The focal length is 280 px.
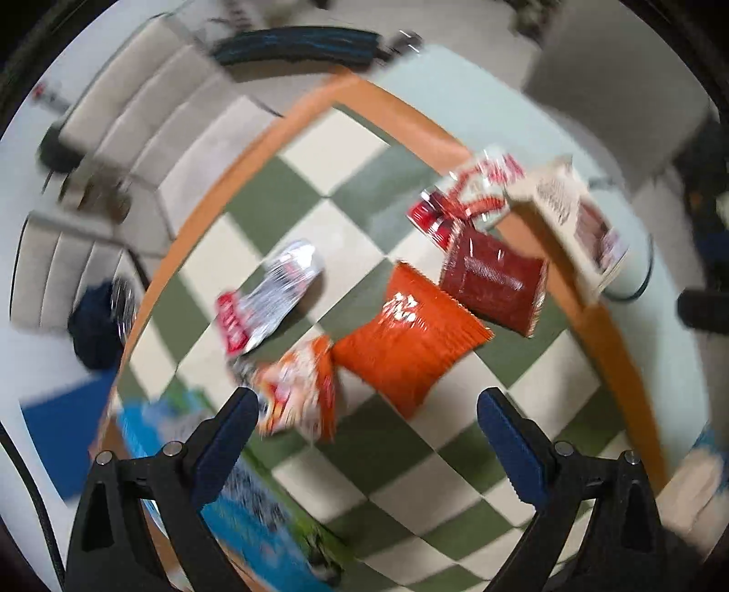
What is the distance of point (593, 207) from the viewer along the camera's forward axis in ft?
0.537

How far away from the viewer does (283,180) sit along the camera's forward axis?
22.3cm

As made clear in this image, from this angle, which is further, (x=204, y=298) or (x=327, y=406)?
(x=204, y=298)

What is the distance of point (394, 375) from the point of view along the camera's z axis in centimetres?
19.5

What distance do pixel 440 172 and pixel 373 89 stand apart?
11.6 centimetres

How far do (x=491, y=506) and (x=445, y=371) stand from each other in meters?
0.151

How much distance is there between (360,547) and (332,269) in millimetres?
281

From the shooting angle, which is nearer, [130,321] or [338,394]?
[338,394]

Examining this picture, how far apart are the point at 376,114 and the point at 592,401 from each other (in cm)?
32.4

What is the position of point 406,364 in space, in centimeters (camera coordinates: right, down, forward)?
(2.7, 4.0, 19.2)

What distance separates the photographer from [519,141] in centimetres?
18.9

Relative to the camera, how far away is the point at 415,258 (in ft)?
0.672

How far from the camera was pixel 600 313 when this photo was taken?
0.582ft

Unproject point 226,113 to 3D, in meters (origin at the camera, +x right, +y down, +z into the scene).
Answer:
(-0.402, -0.553, 0.576)

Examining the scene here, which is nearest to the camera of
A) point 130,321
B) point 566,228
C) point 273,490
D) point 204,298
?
point 566,228

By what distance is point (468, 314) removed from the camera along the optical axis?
0.185 metres

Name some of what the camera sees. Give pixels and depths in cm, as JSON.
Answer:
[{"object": "silver-and-red pouch", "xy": [268, 296], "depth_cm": 21.2}, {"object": "dark red bag", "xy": [491, 283], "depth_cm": 18.8}, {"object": "red-and-white wrapper", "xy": [469, 196], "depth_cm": 19.6}, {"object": "bright orange bag", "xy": [411, 340], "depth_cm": 19.0}, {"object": "orange-and-white packet", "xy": [295, 392], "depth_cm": 19.3}]

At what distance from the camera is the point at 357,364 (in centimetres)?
19.9
